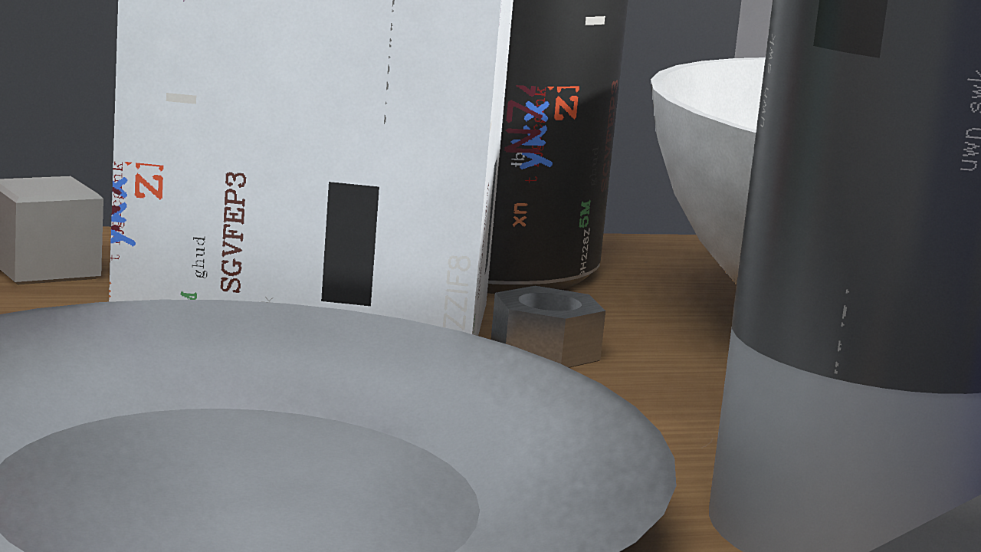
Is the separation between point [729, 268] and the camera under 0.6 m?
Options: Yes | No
Yes
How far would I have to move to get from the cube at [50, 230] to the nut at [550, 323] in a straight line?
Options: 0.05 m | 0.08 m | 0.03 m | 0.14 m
0.14 m
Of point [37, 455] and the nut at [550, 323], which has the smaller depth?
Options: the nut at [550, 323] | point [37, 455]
point [37, 455]
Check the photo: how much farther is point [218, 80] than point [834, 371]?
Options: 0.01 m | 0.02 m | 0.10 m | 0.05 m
0.10 m
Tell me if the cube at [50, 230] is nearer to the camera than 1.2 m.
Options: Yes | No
Yes
